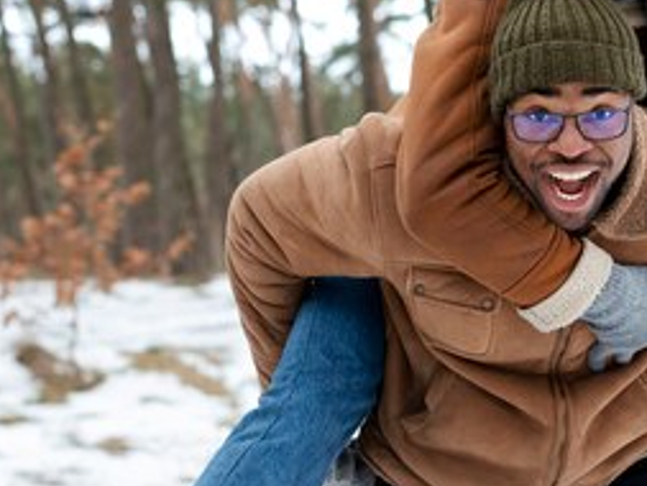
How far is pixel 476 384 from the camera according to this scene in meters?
2.06

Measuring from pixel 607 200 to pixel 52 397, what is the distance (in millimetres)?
5194

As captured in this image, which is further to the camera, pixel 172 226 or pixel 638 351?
pixel 172 226

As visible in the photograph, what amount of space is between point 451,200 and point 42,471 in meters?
3.78

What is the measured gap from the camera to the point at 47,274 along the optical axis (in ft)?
31.5

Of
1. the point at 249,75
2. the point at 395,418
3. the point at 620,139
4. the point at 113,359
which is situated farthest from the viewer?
the point at 249,75

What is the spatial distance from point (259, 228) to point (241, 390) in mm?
5141

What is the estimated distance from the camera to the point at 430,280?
6.52ft

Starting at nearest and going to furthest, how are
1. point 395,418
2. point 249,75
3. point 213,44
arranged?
point 395,418 < point 213,44 < point 249,75

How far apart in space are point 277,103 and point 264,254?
32.2m

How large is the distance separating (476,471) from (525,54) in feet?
2.39

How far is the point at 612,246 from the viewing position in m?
1.89

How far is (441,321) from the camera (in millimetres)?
2010

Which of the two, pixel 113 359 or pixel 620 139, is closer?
pixel 620 139

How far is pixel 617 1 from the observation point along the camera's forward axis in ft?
6.65

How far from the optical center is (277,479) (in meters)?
2.01

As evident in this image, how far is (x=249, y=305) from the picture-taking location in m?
2.30

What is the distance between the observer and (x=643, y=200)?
184 cm

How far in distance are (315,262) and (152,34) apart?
11807 mm

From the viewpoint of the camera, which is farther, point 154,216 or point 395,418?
point 154,216

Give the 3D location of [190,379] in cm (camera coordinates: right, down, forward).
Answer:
(-74, 78, 710)

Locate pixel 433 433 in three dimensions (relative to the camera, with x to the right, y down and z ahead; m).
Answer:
(0.19, 0.33, 2.08)

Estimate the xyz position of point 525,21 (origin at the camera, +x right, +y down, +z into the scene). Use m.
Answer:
(0.31, -0.34, 1.82)
